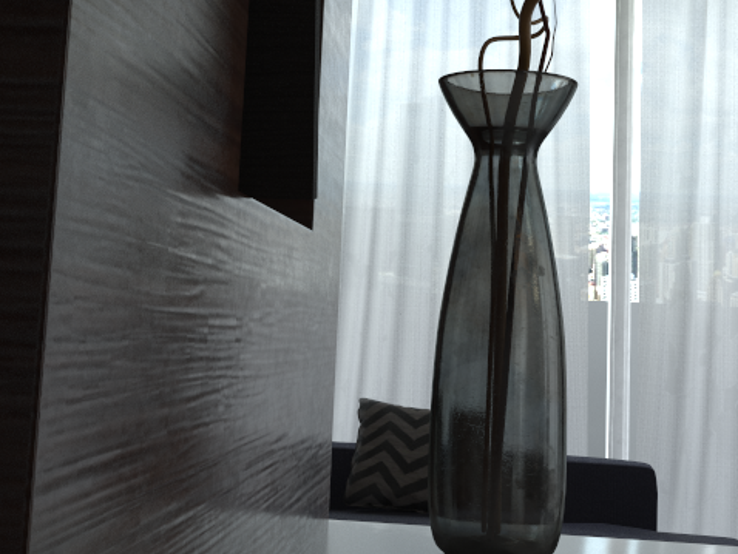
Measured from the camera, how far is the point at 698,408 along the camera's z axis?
5.18m

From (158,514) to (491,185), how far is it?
457cm

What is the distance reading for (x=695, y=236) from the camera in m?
5.17

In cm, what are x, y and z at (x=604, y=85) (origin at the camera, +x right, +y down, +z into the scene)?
(94, -76, 540)

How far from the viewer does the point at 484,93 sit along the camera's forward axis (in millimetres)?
4428

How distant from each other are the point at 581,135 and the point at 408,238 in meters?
0.78

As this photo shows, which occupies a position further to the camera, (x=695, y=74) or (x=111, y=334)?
(x=695, y=74)

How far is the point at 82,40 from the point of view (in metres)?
0.40

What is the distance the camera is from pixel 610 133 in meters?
5.39

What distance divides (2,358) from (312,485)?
624 millimetres

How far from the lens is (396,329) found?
17.4 ft

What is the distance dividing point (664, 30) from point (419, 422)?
6.02ft

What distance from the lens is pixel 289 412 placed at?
0.87m

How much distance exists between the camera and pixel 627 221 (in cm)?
535

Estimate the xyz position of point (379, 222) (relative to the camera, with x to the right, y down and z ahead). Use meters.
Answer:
(0.04, -0.21, 5.35)

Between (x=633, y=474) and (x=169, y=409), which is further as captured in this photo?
(x=633, y=474)

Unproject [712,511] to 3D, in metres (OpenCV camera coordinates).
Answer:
(1.26, 0.85, 5.18)

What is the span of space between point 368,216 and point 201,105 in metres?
4.81

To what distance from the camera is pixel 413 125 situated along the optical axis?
17.4ft

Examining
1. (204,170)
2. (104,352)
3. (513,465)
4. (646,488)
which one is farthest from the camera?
(513,465)

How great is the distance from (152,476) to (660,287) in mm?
4850

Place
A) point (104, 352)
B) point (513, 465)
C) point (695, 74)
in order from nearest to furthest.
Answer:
point (104, 352), point (695, 74), point (513, 465)

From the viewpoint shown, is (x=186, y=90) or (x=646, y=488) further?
(x=646, y=488)
